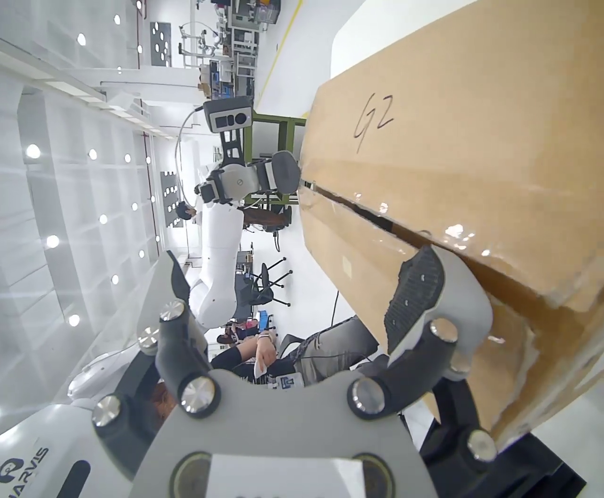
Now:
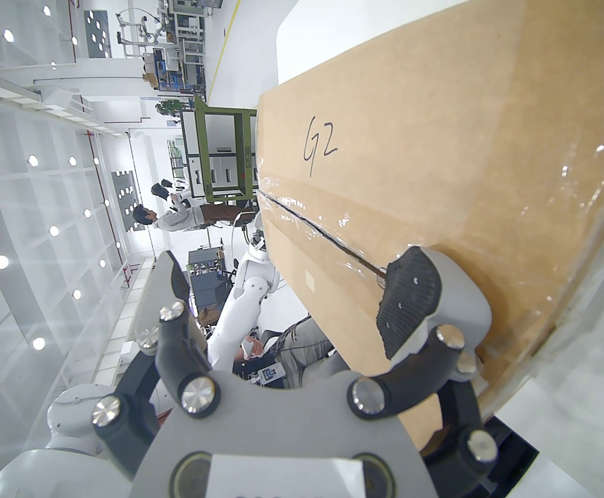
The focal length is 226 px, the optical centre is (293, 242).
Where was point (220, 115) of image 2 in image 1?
[266, 122]
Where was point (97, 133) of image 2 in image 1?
[152, 135]
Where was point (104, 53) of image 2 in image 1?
[165, 62]
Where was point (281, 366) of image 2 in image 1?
[300, 376]
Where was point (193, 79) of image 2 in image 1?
[243, 90]
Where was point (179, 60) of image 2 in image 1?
[232, 72]
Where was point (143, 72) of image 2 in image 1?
[199, 82]
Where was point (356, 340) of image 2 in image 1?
hidden
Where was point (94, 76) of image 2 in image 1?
[155, 82]
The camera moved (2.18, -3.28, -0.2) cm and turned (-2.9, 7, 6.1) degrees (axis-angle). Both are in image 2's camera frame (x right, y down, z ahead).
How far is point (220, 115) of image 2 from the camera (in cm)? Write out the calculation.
Match in image 1: (266, 122)
Lens distortion: small
With the camera's turn undone = (266, 122) rotated by (2.9, -7, -6.1) degrees = (222, 109)
Disparity in y = 109 - 115 = -6 px, too small to triangulate
Estimated depth ≈ 154.4 cm
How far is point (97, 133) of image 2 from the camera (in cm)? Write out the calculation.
Match in image 1: (152, 135)
Lens distortion: too large to triangulate
Estimated depth ≈ 533.0 cm
